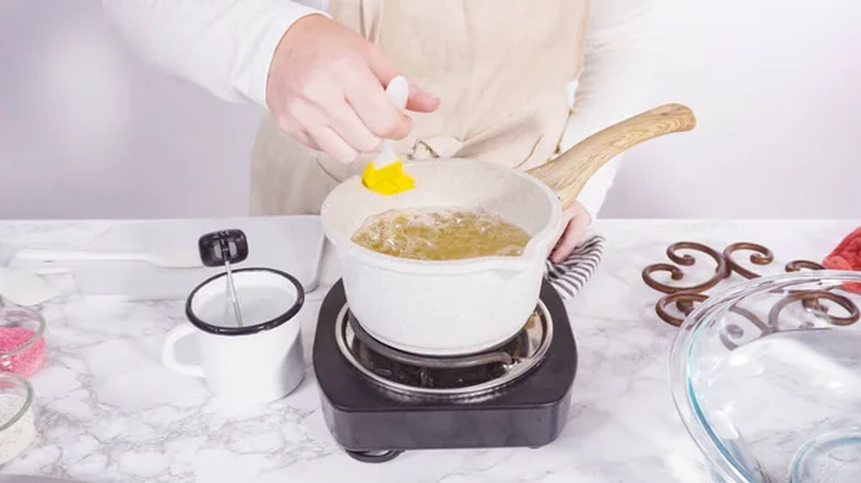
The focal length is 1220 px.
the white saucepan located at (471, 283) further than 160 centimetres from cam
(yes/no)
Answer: no
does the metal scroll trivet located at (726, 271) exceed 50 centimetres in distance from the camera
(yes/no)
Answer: yes
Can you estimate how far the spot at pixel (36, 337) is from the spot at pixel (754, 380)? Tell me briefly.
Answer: Estimated: 53.8 centimetres.
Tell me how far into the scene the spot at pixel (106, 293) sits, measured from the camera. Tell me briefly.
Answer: It's about 103.9 centimetres away.
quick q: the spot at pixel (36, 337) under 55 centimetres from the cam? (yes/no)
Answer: no
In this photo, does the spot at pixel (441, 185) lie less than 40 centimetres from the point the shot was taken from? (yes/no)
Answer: no
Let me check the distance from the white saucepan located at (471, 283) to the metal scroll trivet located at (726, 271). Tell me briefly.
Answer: I'd say 32.6 centimetres.
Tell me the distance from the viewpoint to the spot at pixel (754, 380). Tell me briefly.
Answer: It's roughly 88.0 centimetres from the lens.
